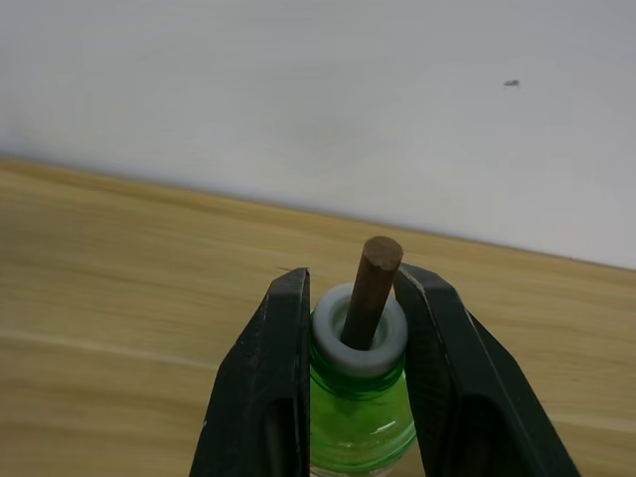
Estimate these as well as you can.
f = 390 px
Find the distance between the spot at (26,196) and the camera. I need it in m. No need to be exact.
=> 0.21 m
Find the distance between the spot at (329,188) and the camera. I need it in m. No need to be exact.
=> 0.24 m
Find the distance between the spot at (180,217) and the camera. I need it in m. No need to be exact.
=> 0.22 m
Find the distance between the green bottle at (359,397) and the camera. I need it in m. No need to be exact.
=> 0.08 m
Find the distance between the spot at (394,269) and the camera. I need it in m. No need to be exact.
=> 0.07 m
Find the distance between the spot at (344,327) and the camera. I need it in m. No need to be exact.
=> 0.09 m
Depth of the spot at (444,342) from the viewer, in m? No need to be exact.
=> 0.07 m
